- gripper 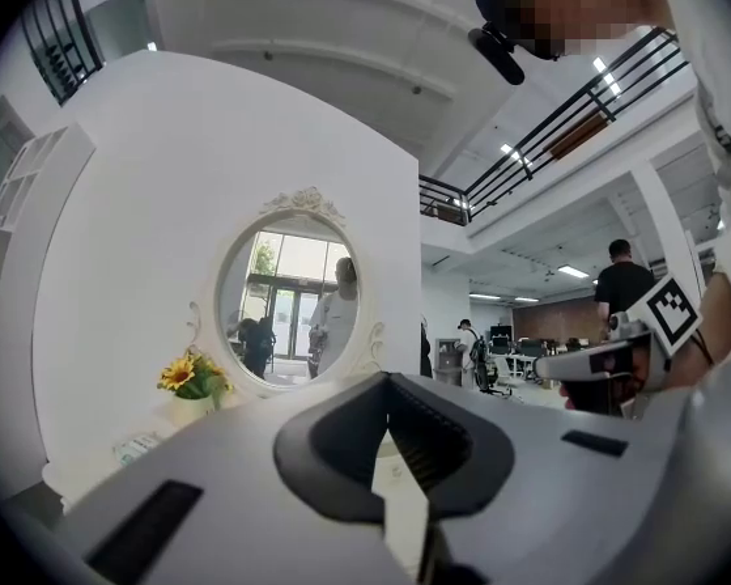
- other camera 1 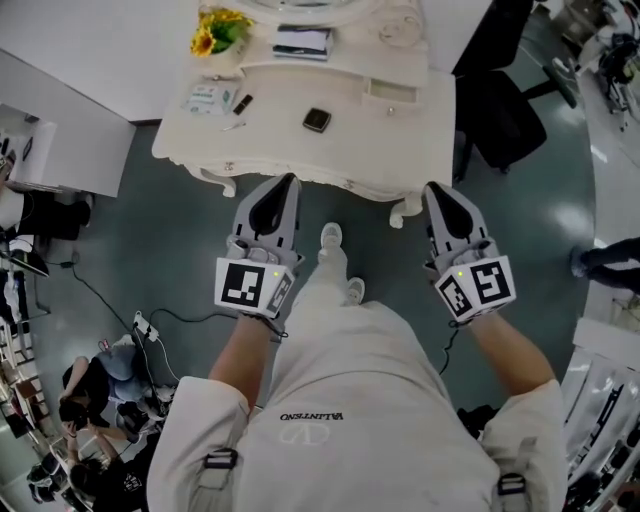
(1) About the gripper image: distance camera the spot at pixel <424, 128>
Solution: The camera is 3749 mm from the spot at pixel <424, 128>.
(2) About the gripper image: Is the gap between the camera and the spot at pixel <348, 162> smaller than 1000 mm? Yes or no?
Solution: yes
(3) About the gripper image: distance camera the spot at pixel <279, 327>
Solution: Close to 626 mm.
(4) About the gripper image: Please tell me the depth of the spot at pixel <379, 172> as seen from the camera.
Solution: I'd say 813 mm.
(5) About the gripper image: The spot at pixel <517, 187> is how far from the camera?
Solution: It's roughly 2059 mm from the lens.
